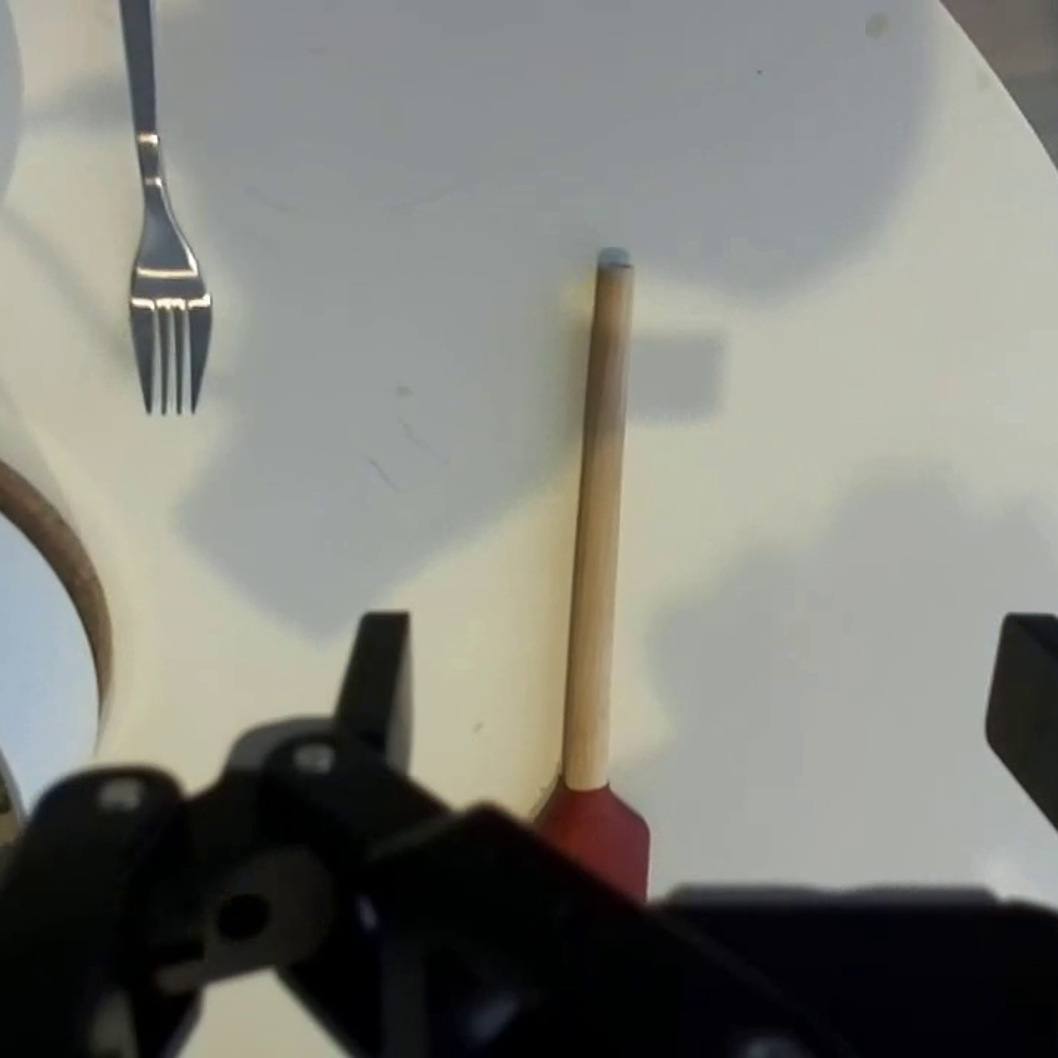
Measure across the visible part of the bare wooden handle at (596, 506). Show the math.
True span ≈ 21.8 cm
Edge pixels: (583, 790), (609, 260)
Span in pixels = √((609 - 583)² + (790 - 260)²) = 531 px
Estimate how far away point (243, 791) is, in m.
0.115
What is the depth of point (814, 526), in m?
0.433
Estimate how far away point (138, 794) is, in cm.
10.7
